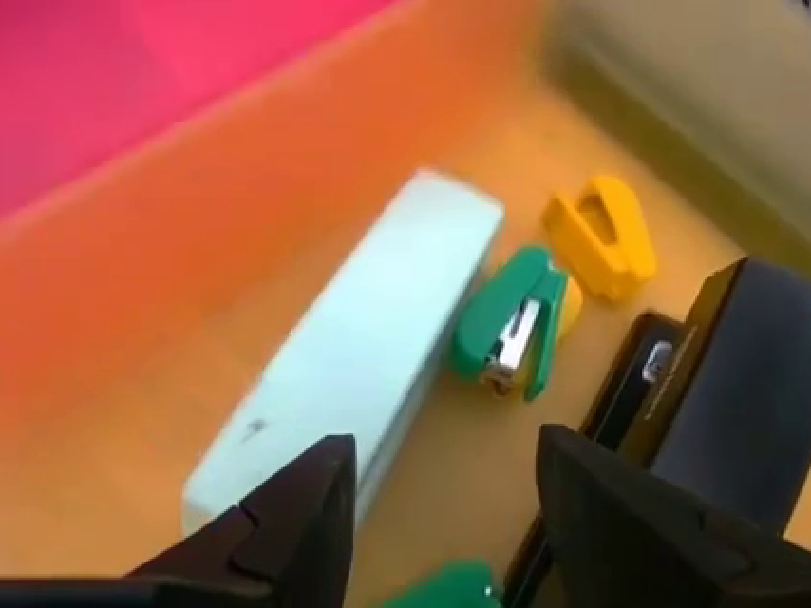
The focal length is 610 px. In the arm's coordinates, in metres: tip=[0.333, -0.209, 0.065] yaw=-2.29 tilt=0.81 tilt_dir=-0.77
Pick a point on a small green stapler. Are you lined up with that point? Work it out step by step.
Small green stapler: pixel (515, 331)
Spot straight below the gripper: (407, 520)
Offset right in the picture: about 0.026 m
Offset up in the picture: about 0.044 m
Picture right, in the arm's axes = (cos(yaw), sin(yaw)) = (cos(-2.29), sin(-2.29)) = (-0.659, -0.752)
Picture up, in the arm's axes = (-sin(yaw), cos(yaw)) = (0.752, -0.659)
Move = offset right * picture right + offset up * picture up = 0.026 * (-0.659, -0.752) + 0.044 * (0.752, -0.659) = (0.016, -0.049) m
Goal = tip + move = (0.333, -0.209) + (0.016, -0.049) = (0.349, -0.258) m
Distance to move = sqrt(0.016^2 + (-0.049)^2) = 0.052 m
Lined up (within 0.02 m)? 0.052 >= 0.02, so no
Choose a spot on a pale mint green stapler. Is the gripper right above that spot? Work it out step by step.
Pale mint green stapler: pixel (348, 361)
Spot straight below the gripper: (407, 520)
Offset right in the picture: about -0.018 m
Offset up in the picture: about 0.022 m
Picture right, in the arm's axes = (cos(yaw), sin(yaw)) = (cos(-2.29), sin(-2.29)) = (-0.659, -0.752)
Picture up, in the arm's axes = (-sin(yaw), cos(yaw)) = (0.752, -0.659)
Move = offset right * picture right + offset up * picture up = -0.018 * (-0.659, -0.752) + 0.022 * (0.752, -0.659) = (0.028, -0.001) m
Goal = tip + move = (0.333, -0.209) + (0.028, -0.001) = (0.361, -0.210) m
Distance to move = sqrt(0.028^2 + (-0.001)^2) = 0.028 m
Lined up (within 0.02 m)? 0.028 >= 0.02, so no
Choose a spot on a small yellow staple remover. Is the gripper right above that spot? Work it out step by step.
Small yellow staple remover: pixel (603, 228)
Spot straight below the gripper: (407, 520)
Offset right in the picture: about 0.065 m
Offset up in the picture: about 0.093 m
Picture right, in the arm's axes = (cos(yaw), sin(yaw)) = (cos(-2.29), sin(-2.29)) = (-0.659, -0.752)
Picture up, in the arm's axes = (-sin(yaw), cos(yaw)) = (0.752, -0.659)
Move = offset right * picture right + offset up * picture up = 0.065 * (-0.659, -0.752) + 0.093 * (0.752, -0.659) = (0.027, -0.110) m
Goal = tip + move = (0.333, -0.209) + (0.027, -0.110) = (0.360, -0.319) m
Distance to move = sqrt(0.027^2 + (-0.110)^2) = 0.113 m
Lined up (within 0.02 m)? 0.113 >= 0.02, so no
